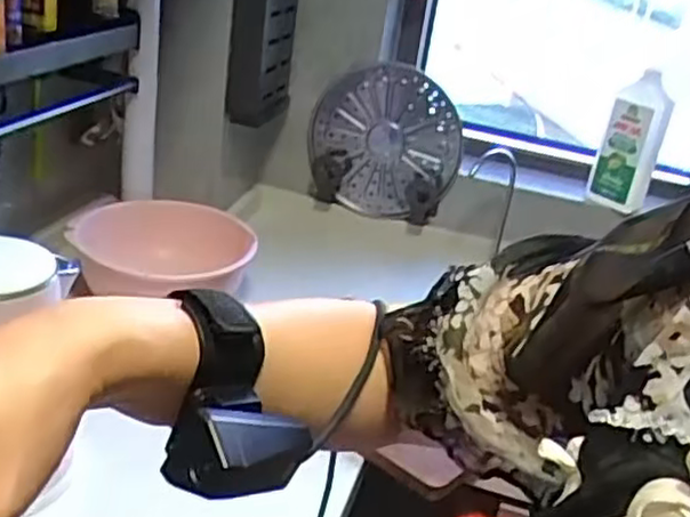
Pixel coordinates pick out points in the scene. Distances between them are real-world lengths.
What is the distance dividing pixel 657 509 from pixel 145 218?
3.044ft

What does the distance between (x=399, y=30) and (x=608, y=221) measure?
0.463 m

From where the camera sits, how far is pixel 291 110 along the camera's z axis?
4.057 ft

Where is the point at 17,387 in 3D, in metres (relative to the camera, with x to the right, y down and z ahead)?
(-0.115, 0.045, 0.280)

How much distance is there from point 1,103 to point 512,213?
0.760 metres

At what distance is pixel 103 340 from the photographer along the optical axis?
306mm

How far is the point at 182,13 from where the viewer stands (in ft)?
3.486

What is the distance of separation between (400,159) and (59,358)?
1.031 metres

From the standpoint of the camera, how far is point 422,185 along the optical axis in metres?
1.304

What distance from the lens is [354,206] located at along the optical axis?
1327mm

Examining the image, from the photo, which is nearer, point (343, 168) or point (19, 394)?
point (19, 394)

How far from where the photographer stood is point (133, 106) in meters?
1.079

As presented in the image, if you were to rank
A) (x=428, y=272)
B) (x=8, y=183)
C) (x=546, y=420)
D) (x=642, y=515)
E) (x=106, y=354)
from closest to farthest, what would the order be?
(x=642, y=515)
(x=106, y=354)
(x=546, y=420)
(x=8, y=183)
(x=428, y=272)

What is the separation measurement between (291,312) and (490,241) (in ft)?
3.094

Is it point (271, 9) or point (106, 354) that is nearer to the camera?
point (106, 354)

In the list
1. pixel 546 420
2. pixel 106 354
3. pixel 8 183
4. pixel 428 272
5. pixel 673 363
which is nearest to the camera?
pixel 673 363

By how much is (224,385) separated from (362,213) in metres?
0.982

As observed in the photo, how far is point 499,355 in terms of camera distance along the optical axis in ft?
1.184

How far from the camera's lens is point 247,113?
1.169 metres

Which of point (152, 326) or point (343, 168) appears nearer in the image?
point (152, 326)

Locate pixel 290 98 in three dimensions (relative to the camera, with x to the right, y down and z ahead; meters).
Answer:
(-0.083, -0.246, 1.222)

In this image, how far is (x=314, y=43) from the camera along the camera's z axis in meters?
1.186

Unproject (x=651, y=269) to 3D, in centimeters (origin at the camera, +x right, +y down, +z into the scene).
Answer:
(11.3, 0.4, 29.3)
